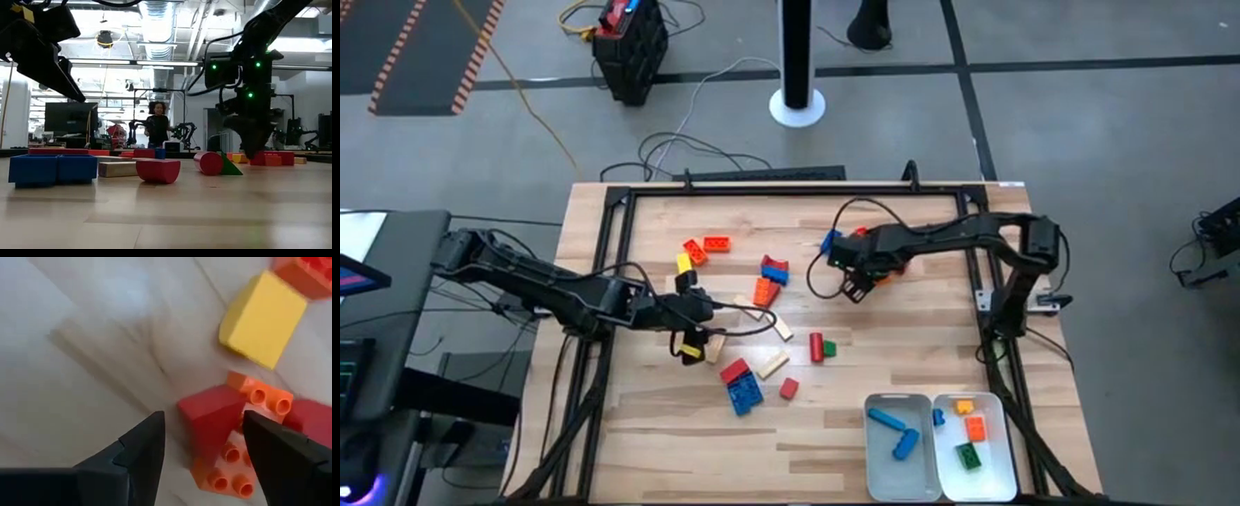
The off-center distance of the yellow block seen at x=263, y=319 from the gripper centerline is 25 mm to the right.
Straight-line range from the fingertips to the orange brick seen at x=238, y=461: 25 mm.
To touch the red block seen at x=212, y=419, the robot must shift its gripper 1 mm to the right, 3 mm up and 5 mm back.
